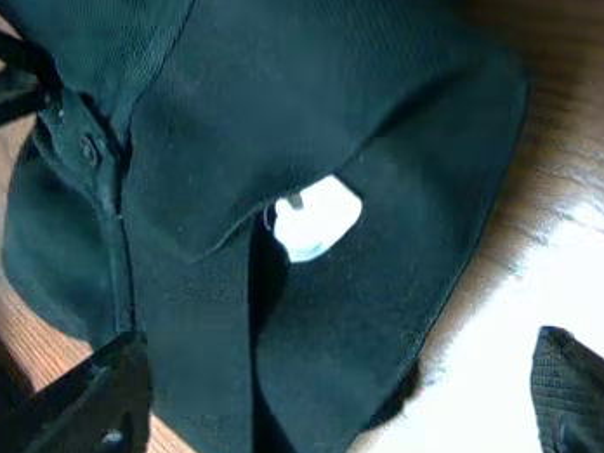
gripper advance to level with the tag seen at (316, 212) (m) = 0.07
